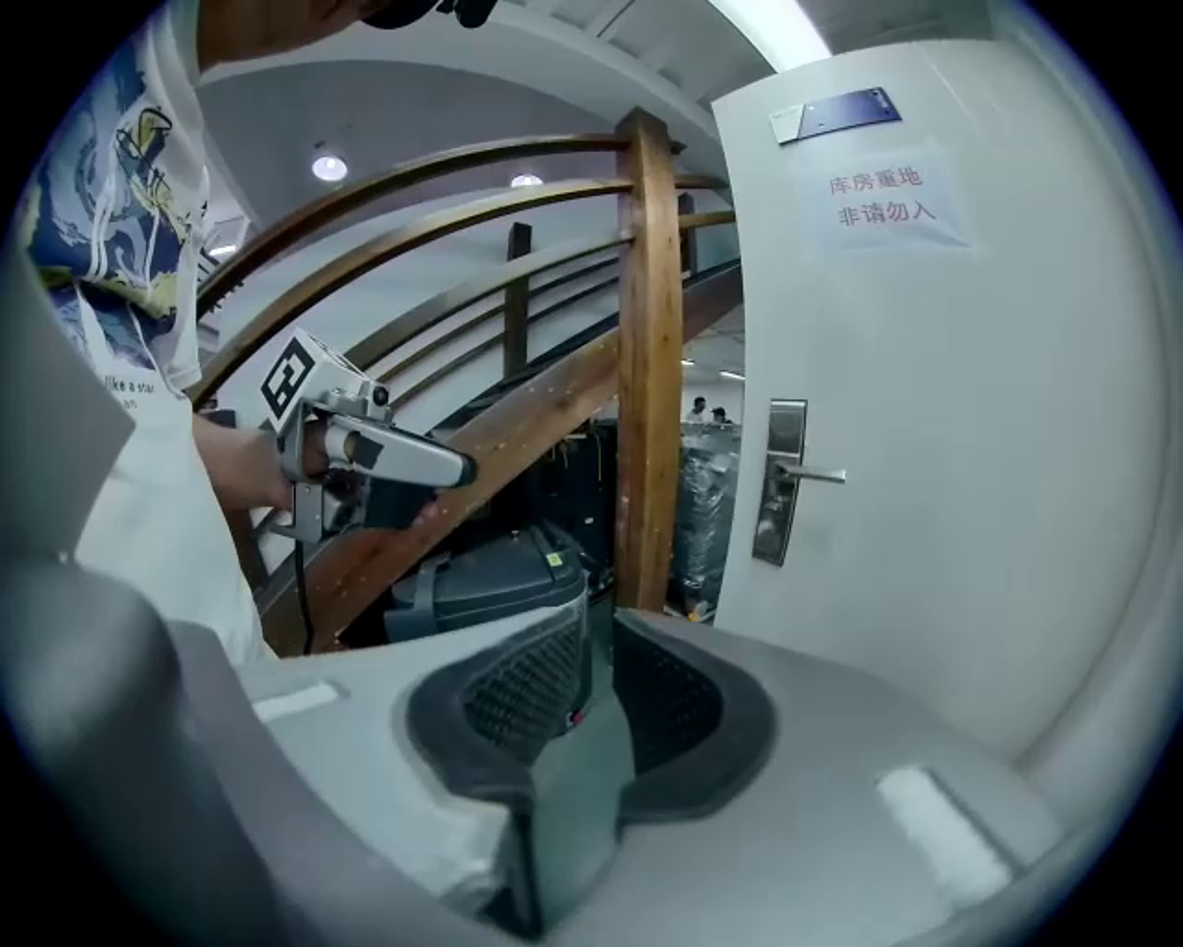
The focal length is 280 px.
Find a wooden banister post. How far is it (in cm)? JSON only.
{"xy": [651, 267], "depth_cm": 72.3}
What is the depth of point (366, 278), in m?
1.359
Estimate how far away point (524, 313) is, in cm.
184.9
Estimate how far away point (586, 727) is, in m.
0.887
